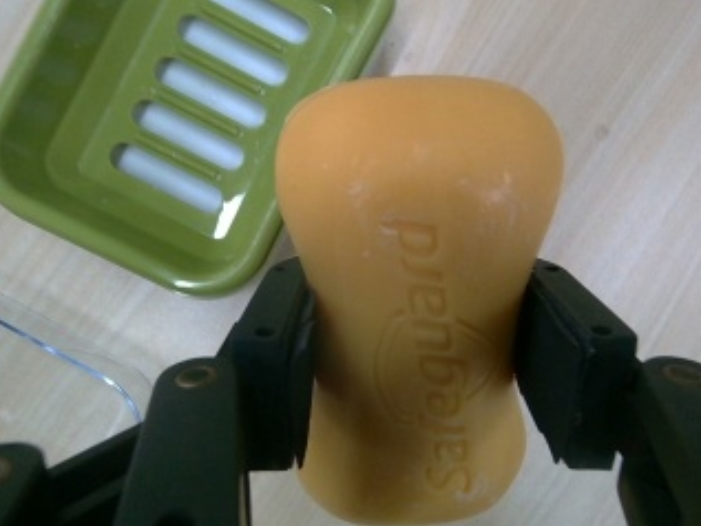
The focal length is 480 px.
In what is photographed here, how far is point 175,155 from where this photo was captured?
0.18 metres

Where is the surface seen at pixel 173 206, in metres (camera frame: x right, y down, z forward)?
(-0.064, -0.020, 0.176)

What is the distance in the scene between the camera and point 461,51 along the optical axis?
7.40 inches

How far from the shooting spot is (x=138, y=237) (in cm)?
15.9

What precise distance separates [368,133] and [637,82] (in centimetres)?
17.4

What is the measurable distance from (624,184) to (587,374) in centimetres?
15.5

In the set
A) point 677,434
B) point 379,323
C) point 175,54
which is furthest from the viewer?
point 175,54

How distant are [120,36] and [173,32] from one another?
0.02 meters

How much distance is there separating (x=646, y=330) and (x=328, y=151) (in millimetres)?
180

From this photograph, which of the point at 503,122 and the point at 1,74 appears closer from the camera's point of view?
the point at 503,122

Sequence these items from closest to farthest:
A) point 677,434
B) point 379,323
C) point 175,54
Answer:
point 677,434 < point 379,323 < point 175,54

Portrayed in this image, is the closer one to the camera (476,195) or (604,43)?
(476,195)

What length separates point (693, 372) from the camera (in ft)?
0.22

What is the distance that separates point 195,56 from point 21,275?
10.3 cm

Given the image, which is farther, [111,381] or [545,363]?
[111,381]

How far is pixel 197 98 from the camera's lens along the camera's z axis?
0.18 meters

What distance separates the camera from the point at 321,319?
85mm

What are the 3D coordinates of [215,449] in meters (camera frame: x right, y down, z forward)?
(-0.015, 0.021, 0.055)

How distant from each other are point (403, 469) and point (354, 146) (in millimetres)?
55

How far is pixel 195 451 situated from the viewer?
55 millimetres

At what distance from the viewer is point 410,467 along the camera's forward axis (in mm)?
83

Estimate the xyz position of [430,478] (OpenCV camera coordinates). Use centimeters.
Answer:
(1.4, 3.7, 8.3)

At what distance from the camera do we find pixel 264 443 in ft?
0.24
